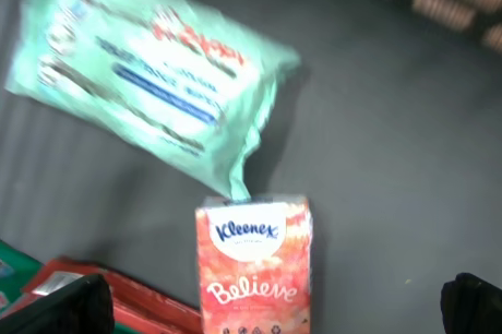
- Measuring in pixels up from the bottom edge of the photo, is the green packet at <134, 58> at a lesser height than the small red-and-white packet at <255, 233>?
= no
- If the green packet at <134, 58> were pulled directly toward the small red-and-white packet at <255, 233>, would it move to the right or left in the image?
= right
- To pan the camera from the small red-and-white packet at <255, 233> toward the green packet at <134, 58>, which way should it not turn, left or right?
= right
